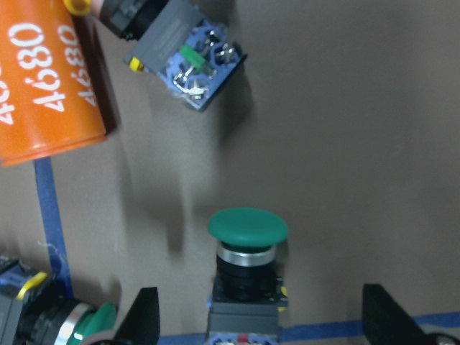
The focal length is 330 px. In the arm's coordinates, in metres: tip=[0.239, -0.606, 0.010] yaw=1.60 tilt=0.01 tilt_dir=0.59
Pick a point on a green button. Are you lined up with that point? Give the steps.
Green button: pixel (243, 226)
Going straight down, the gripper lands at: (257, 293)
Error right in the picture: about -0.006 m
Error up in the picture: about 0.033 m
Picture right, in the arm's axes = (cos(yaw), sin(yaw)) = (cos(1.60), sin(1.60)) = (-0.029, 1.000)
Picture up, in the arm's axes = (-sin(yaw), cos(yaw)) = (-1.000, -0.029)
Move = error right * picture right + error up * picture up = -0.006 * (-0.029, 1.000) + 0.033 * (-1.000, -0.029) = (-0.033, -0.007) m
Goal = tip + move = (0.239, -0.606) + (-0.033, -0.007) = (0.206, -0.613) m
Length of the move = sqrt((-0.033)^2 + (-0.007)^2) = 0.034 m
Lined up (within 0.02 m)? 0.034 >= 0.02, so no
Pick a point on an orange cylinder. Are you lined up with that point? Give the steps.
Orange cylinder: pixel (50, 115)
Going straight down, the gripper lands at: (257, 293)
Error right in the picture: about -0.082 m
Error up in the picture: about 0.085 m
Picture right, in the arm's axes = (cos(yaw), sin(yaw)) = (cos(1.60), sin(1.60)) = (-0.029, 1.000)
Picture up, in the arm's axes = (-sin(yaw), cos(yaw)) = (-1.000, -0.029)
Move = error right * picture right + error up * picture up = -0.082 * (-0.029, 1.000) + 0.085 * (-1.000, -0.029) = (-0.083, -0.084) m
Goal = tip + move = (0.239, -0.606) + (-0.083, -0.084) = (0.156, -0.690) m
Length of the move = sqrt((-0.083)^2 + (-0.084)^2) = 0.118 m
Lined up (within 0.02 m)? 0.118 >= 0.02, so no
